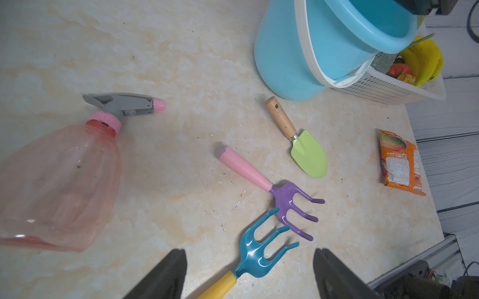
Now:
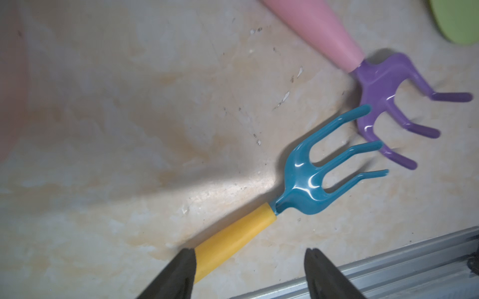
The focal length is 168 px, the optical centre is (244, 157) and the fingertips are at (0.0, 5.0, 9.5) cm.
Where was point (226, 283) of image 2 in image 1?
out of view
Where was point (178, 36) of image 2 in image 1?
[185, 178]
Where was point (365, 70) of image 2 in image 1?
[275, 190]
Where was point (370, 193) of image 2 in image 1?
[295, 260]
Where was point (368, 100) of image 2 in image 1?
[279, 204]
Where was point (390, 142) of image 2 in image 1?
[298, 225]
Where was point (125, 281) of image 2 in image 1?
out of view
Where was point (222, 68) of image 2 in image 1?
[206, 191]
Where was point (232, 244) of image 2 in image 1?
out of view
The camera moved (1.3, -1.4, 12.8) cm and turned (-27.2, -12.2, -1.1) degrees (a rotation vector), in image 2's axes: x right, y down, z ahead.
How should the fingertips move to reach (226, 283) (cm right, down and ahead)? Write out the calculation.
In image 1: out of view, so can't triangulate
Estimated depth ≈ 17.5 cm
Right of the camera ≈ -2.0 cm
Down from the camera ≈ 12.2 cm
Offset = (right, down, depth) - fingertips = (-2.0, 12.2, 17.5) - (0.0, 5.0, 9.5) = (-2.0, 7.2, 8.0) cm
Would the fingertips close on that exact spot? no
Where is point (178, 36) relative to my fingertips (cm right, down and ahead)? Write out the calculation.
In image 1: (185, 178)
Lens distortion: small, but non-square pixels can throw off triangulation
Estimated depth ≈ 11.7 cm
Right of the camera ≈ -4.6 cm
Down from the camera ≈ -8.0 cm
Offset = (right, down, depth) - fingertips = (-4.6, -8.0, 11.7) - (0.0, 5.0, 9.5) = (-4.6, -13.0, 2.2) cm
Would the fingertips close on that exact spot? no
